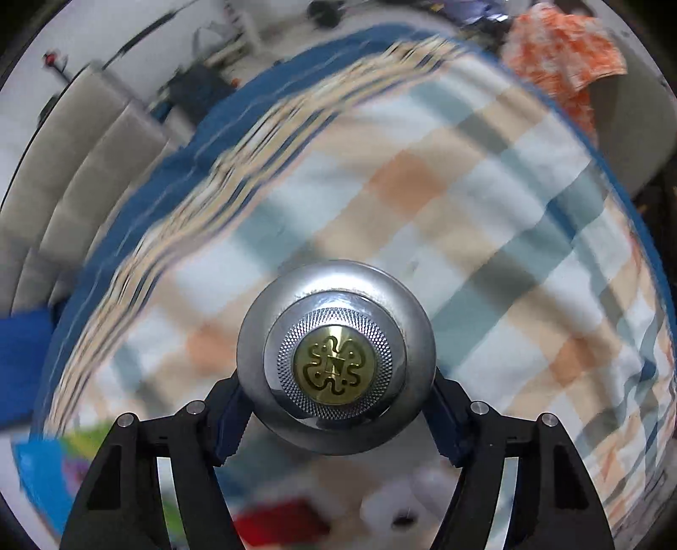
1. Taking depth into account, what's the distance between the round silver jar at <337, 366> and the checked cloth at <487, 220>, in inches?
I get 4.3in.
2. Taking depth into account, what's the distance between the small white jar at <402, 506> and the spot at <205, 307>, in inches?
I get 6.6in.
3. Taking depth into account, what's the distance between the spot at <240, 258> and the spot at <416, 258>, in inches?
I get 3.8in.
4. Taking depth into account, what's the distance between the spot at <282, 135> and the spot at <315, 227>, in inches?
I get 2.5in.
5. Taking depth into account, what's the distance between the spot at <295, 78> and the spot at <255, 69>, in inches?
I get 64.0in.
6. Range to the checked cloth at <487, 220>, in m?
It's 0.119m away.
